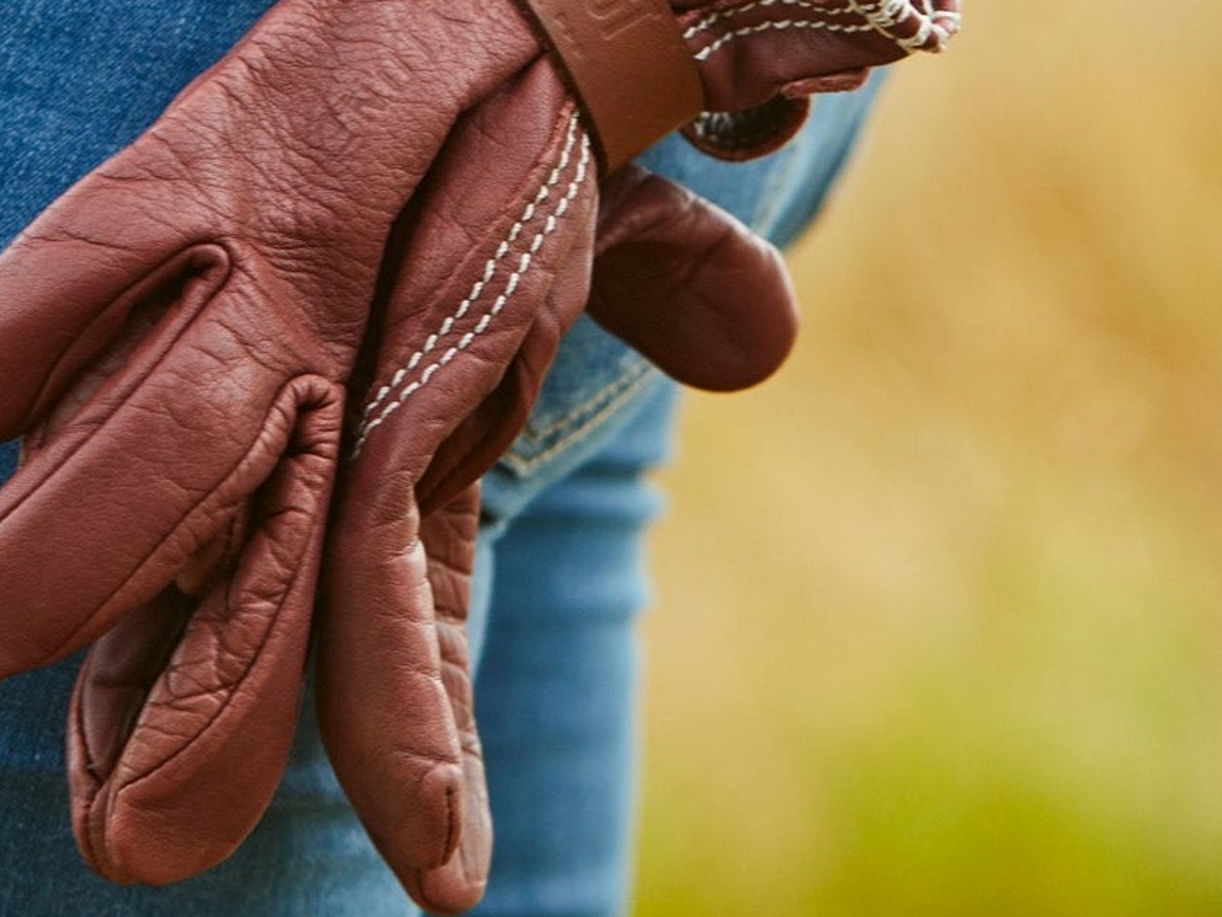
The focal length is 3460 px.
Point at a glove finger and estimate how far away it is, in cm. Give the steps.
Position in the image: (204, 689)
Edge pixels: (111, 878), (339, 403)
Apparent size = √((339 - 111)² + (878 - 403)²) = 527 px
Actual size ≈ 8.9 cm
Depth = focal length · actual size / apparent size = 3460 · 8.9 / 527 = 58.4 cm
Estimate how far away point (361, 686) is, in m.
0.587
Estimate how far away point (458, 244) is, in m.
0.594
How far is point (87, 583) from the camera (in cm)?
57.6
